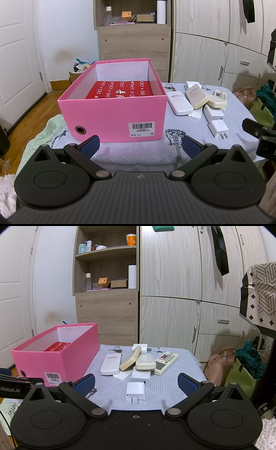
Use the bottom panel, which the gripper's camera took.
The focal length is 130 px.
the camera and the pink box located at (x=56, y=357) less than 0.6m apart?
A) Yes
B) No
A

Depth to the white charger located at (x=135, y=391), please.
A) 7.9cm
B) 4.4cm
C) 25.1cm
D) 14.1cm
C

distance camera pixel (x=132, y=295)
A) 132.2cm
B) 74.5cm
B

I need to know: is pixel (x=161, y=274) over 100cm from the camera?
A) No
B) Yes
A

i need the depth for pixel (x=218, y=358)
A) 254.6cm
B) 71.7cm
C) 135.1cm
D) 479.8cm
B

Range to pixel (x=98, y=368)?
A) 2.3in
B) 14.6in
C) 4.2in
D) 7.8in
B

